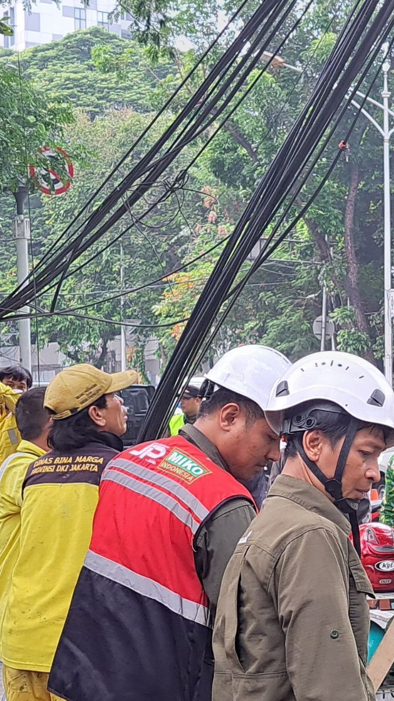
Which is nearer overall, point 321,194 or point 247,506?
point 247,506

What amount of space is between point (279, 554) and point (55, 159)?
39.1 feet

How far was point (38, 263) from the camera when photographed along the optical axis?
5378 millimetres

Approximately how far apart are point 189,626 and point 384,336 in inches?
1265

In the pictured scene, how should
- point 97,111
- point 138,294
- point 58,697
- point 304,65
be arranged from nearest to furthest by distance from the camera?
point 58,697
point 304,65
point 138,294
point 97,111

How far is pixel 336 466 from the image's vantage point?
8.09 feet

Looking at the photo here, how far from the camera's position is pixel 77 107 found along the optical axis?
50.1 m

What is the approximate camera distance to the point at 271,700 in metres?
2.30

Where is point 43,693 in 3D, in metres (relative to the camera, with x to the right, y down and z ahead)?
(-0.54, 1.20, 3.81)

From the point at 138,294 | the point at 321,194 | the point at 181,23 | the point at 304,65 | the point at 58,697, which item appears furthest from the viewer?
the point at 138,294

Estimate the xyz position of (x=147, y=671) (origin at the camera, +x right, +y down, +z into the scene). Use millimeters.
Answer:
(-124, 805, 2733)

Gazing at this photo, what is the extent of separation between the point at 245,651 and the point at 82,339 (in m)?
43.6

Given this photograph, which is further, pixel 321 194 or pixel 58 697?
pixel 321 194

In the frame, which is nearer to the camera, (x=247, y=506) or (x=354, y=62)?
(x=247, y=506)

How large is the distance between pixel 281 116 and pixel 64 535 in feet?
92.6

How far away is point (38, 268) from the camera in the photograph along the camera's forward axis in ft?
18.2

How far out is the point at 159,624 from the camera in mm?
2760

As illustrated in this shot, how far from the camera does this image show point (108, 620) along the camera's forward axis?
9.21ft

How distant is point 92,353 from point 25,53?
580 inches

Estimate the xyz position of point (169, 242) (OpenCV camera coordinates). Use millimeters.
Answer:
(-965, -3833, 39890)

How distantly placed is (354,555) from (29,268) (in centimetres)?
1329

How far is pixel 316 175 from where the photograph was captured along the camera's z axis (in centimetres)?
3275

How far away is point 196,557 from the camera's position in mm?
2755
